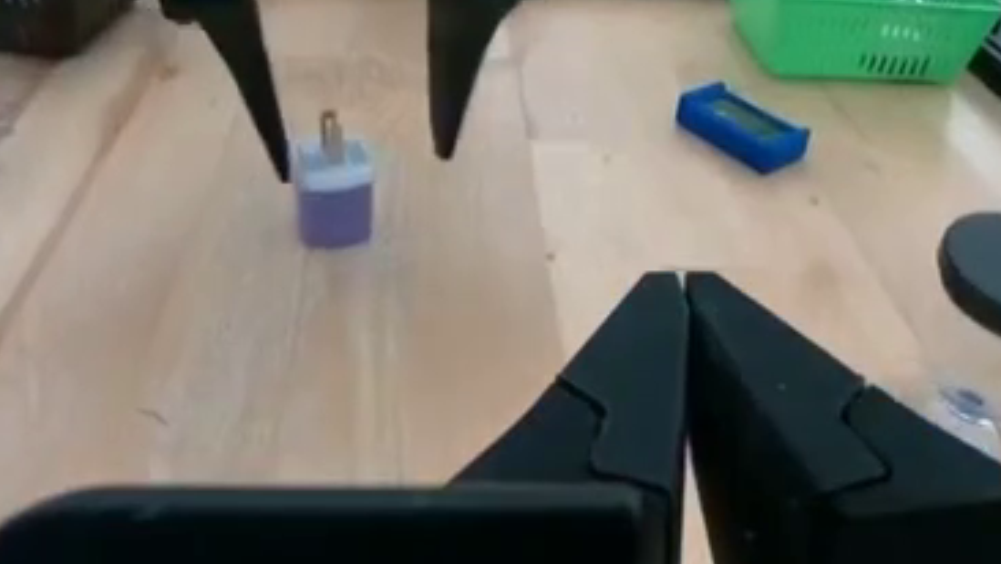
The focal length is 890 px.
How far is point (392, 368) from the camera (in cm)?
30.4
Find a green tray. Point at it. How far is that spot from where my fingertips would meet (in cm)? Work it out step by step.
Where the fingertips would meet: pixel (680, 306), depth ≈ 10.9 cm
Green tray: pixel (851, 9), depth ≈ 51.3 cm
Forward = object depth − fingertip depth = 51.3 − 10.9 = 40.4 cm
Right of the fingertips ≈ 13.9 cm
Down from the fingertips ≈ -10.3 cm
Total distance = √(forward² + right² + down²) = √(40.4² + 13.9² + (-10.3)²) = 43.9 cm
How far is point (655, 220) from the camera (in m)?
0.397
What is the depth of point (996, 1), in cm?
53.3
